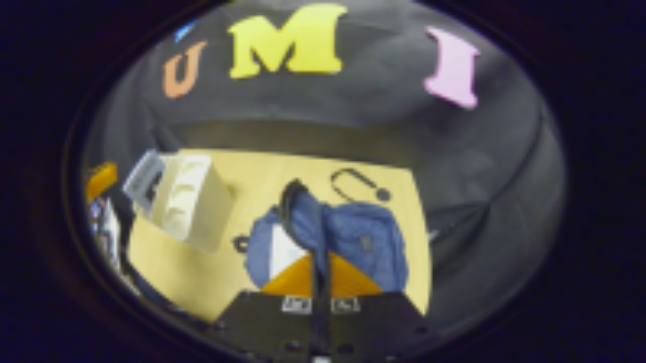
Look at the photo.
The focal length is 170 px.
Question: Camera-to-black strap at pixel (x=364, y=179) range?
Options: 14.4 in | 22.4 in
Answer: 22.4 in

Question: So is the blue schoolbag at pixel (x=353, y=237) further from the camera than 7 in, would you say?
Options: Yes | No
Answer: Yes

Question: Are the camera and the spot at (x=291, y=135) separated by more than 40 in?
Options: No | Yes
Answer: No

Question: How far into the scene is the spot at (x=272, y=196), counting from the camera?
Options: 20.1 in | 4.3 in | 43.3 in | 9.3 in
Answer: 20.1 in

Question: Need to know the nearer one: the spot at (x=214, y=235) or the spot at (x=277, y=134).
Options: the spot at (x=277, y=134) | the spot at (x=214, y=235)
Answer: the spot at (x=214, y=235)

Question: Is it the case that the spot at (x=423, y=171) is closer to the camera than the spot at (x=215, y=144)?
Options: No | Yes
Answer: Yes

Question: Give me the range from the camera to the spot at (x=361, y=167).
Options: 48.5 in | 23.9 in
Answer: 23.9 in

